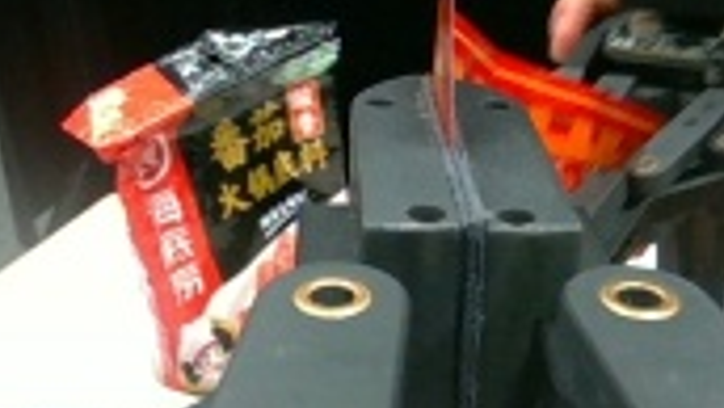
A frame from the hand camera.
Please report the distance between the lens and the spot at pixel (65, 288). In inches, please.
I'd say 25.8 inches.

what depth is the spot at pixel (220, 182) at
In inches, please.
The depth is 18.0 inches.

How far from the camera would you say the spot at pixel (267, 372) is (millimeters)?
68 millimeters.

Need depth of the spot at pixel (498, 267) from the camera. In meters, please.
About 0.085 meters.

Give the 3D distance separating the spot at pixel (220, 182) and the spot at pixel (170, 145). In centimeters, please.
I get 3.6 centimeters.

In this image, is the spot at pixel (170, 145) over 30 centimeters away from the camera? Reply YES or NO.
YES

